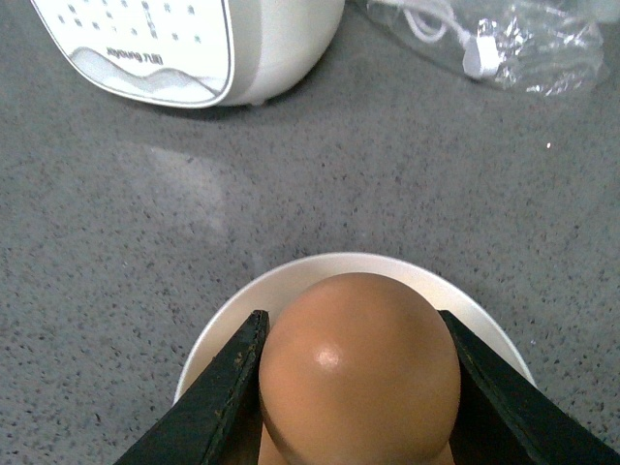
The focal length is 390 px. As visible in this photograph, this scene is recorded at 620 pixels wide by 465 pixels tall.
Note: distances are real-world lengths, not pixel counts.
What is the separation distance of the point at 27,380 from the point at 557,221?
0.350m

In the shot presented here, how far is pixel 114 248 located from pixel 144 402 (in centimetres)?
11.5

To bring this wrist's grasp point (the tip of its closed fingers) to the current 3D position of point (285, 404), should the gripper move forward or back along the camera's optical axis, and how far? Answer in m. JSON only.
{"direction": "back", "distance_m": 0.027}

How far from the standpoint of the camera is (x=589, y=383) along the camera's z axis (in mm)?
200

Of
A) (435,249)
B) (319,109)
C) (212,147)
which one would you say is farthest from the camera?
(319,109)

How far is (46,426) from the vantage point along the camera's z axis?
191mm

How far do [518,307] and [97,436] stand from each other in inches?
9.47

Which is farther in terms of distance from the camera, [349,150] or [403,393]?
[349,150]

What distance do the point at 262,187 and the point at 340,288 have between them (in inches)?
8.84

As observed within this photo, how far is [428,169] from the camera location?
311mm

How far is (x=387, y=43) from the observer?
39.3 cm

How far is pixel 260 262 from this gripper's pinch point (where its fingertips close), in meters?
0.161

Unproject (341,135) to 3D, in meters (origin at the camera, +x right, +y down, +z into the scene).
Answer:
(0.026, -0.087, 0.329)

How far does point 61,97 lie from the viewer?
37.2 centimetres

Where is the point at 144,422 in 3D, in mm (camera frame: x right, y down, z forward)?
(-83, 93, 191)

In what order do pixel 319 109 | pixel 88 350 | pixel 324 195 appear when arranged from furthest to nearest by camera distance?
pixel 319 109 → pixel 324 195 → pixel 88 350

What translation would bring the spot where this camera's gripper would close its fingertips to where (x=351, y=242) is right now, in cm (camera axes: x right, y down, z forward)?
(2.0, -1.9, 16.5)

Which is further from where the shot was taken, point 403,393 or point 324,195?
point 324,195

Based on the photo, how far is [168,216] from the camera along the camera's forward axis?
0.284 m

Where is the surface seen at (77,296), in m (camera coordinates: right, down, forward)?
(-0.147, 0.038, 0.241)

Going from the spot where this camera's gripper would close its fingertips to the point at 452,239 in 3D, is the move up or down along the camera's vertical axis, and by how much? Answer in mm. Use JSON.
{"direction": "up", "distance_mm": 21}

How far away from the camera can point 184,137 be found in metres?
0.326

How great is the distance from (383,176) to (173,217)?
163 millimetres

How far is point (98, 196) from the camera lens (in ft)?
0.980

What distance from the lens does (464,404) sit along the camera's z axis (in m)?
0.078

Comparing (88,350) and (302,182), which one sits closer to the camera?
(88,350)

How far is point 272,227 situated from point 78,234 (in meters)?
0.139
